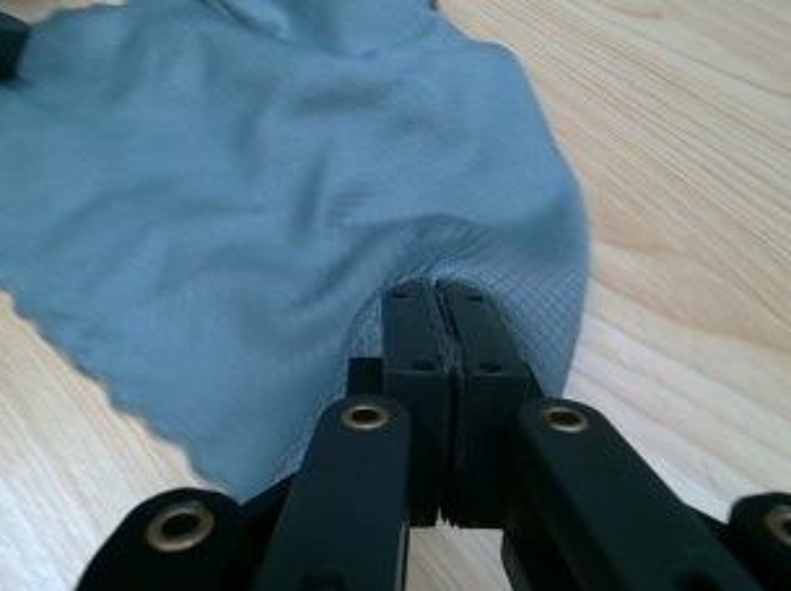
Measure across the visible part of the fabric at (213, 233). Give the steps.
Actual span ≈ 16.1 cm
Endpoints: (16, 300), (542, 123)
Span in pixels = √((542 - 16)² + (300 - 123)²) = 555 px
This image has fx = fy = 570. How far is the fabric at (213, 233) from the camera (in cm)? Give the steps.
Depth = focal length × actual span / span in pixels = 570 × 16.1 / 555 = 16.5 cm
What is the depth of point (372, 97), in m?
0.176
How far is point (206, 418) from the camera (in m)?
0.124
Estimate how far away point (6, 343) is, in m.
0.144
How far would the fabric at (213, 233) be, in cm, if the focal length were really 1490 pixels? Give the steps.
Depth = focal length × actual span / span in pixels = 1490 × 16.1 / 555 = 43.2 cm
